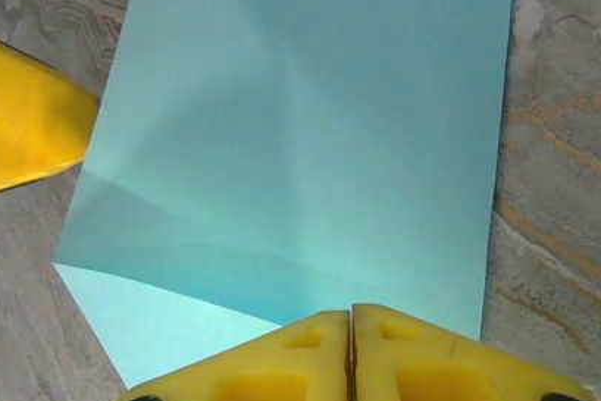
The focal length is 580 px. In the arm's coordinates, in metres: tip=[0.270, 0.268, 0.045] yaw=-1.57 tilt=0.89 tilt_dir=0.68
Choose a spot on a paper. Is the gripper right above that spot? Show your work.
Paper: at (290, 165)
Where the gripper would land: (433, 316)
Gap right in the picture ≈ -0.033 m
Gap up in the picture ≈ 0.033 m
Picture right, in the arm's axes = (cos(yaw), sin(yaw)) = (cos(-1.57), sin(-1.57)) = (0.001, -1.000)
Picture up, in the arm's axes = (-sin(yaw), cos(yaw)) = (1.000, 0.001)
Move = gap right × picture right + gap up × picture up = -0.033 × (0.001, -1.000) + 0.033 × (1.000, 0.001) = (0.033, 0.033) m
New position = tip + move = (0.270, 0.268) + (0.033, 0.033) = (0.303, 0.301) m
Length of the move = √(0.033² + 0.033²) = 0.047 m
Lined up (within 0.02 m)? 0.047 ≥ 0.02, so no
